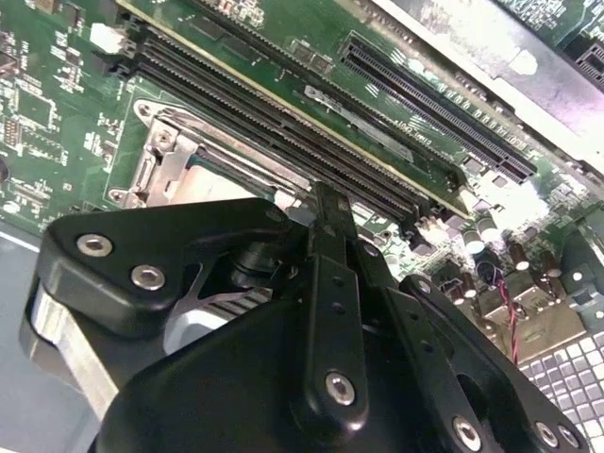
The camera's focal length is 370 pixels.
[request] Tell me how far into the scene point (410, 96) sits, measured from the camera. A rough figure will do.
[reply] In camera coordinates, point (410, 96) has a depth of 5 inches.
[request] What is the depth value of point (427, 40)? A rough figure will do.
[reply] From the viewpoint of this photo, point (427, 40) is 3 inches away.
[request] Point (471, 289) is further than point (570, 200) by how much? A rough figure will do.
[reply] How much farther point (471, 289) is than point (570, 200) from the camera: 1 inch.
[request] So how far away from us is point (91, 297) in this picture? A rough figure will do.
[reply] The z-distance from the camera to point (91, 297) is 3 inches.
[request] Distance from point (471, 289) to point (91, 297)? A rough figure will do.
[reply] Measured in 3D, the distance from point (91, 297) to point (471, 289) is 7 inches.
[request] For this image, is point (552, 134) less than 7 inches away from the camera? Answer yes or no.
[reply] Yes
[request] Tell me how far into the scene point (98, 214) sits, measured from the camera. A rough figure will do.
[reply] Point (98, 214) lies at roughly 3 inches from the camera.
